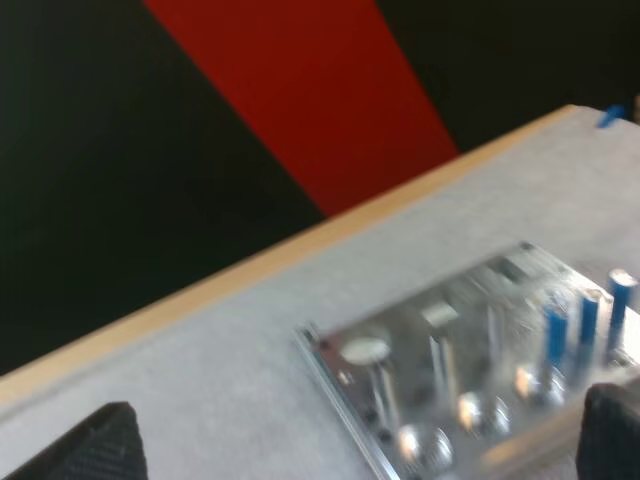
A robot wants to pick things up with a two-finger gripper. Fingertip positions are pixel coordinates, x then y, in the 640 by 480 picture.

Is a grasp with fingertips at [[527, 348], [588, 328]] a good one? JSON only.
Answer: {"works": false, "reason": "blocked"}

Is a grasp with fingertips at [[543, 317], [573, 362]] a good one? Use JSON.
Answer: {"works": true}

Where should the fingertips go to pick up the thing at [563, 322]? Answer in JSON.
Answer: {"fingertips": [[538, 318], [574, 362]]}

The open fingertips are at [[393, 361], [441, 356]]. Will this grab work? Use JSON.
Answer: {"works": false, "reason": "misses"}

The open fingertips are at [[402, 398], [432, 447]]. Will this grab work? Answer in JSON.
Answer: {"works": false, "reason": "misses"}

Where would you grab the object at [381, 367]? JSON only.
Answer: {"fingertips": [[356, 406], [413, 375]]}

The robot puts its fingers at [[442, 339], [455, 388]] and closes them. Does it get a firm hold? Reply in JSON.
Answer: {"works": true}

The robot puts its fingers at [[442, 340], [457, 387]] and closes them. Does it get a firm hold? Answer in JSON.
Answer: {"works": true}

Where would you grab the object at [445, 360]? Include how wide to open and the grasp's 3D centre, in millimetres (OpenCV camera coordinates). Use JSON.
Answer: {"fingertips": [[419, 383], [470, 345]], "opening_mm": 54, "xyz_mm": [88, 89, 478]}

